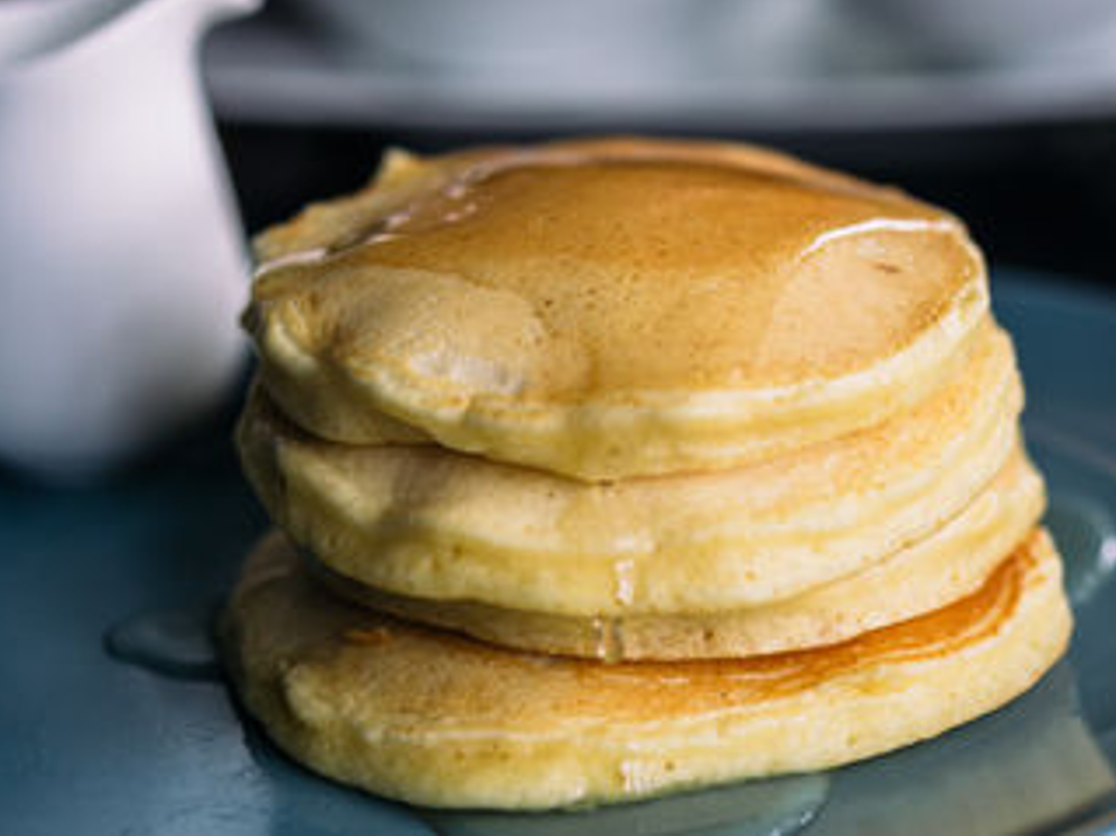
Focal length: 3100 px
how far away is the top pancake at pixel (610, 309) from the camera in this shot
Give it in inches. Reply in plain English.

The camera sees the top pancake at pixel (610, 309) at a depth of 15.1 inches.

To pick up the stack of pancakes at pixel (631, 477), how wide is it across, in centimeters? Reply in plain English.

The stack of pancakes at pixel (631, 477) has a width of 9.7 centimeters.

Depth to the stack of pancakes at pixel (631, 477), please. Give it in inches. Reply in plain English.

The stack of pancakes at pixel (631, 477) lies at roughly 14.8 inches from the camera.

